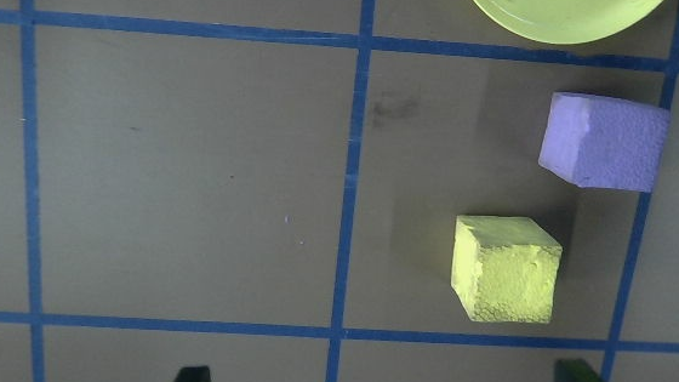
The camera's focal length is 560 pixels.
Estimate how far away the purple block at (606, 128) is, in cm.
37.8
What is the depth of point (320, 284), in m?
0.455
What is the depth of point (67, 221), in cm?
43.4
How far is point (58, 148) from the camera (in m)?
0.420
